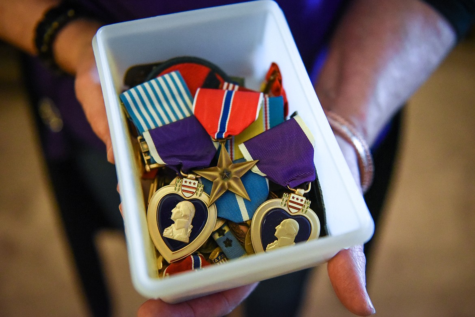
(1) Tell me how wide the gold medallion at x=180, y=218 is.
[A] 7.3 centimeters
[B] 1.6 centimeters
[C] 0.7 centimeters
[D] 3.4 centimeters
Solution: [D]
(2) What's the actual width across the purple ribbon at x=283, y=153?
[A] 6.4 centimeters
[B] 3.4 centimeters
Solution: [B]
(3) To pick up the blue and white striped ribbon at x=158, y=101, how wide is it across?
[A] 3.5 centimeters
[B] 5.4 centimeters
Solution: [A]
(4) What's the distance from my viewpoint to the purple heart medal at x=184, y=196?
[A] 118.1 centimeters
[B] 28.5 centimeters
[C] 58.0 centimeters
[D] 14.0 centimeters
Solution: [B]
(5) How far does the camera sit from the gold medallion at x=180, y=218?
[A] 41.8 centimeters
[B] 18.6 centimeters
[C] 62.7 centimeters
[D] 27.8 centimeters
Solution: [D]
